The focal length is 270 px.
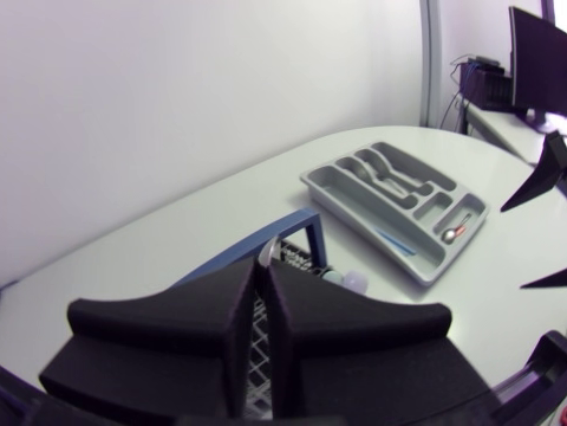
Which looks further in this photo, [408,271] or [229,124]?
[229,124]

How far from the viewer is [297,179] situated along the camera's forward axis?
684 mm

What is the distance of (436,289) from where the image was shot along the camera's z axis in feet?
1.257

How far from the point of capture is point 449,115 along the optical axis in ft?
4.189

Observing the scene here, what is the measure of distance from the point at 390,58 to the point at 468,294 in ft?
3.119

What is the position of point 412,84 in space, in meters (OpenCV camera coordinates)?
(0.643, -0.603, 1.086)

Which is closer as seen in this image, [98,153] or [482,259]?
[482,259]

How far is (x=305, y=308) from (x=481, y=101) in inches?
55.42

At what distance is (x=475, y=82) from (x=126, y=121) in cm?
142.6

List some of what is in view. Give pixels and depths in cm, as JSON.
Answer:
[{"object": "organizer", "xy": [349, 195], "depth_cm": 59.1}]

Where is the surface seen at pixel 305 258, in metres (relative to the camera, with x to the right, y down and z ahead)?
(0.027, 0.055, 0.322)

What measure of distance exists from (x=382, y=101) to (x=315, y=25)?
0.473 meters

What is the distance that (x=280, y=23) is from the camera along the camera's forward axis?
23.40 inches

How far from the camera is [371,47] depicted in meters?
0.825

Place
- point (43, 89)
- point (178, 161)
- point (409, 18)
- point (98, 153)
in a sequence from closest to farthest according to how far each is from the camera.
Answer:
point (43, 89), point (98, 153), point (178, 161), point (409, 18)

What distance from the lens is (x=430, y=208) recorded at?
1.673 ft

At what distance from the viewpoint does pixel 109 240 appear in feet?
1.872

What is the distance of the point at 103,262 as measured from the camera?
51.4cm
